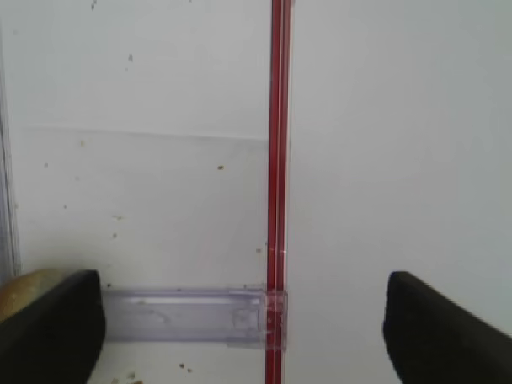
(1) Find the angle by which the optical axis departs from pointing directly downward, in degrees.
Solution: About 10 degrees.
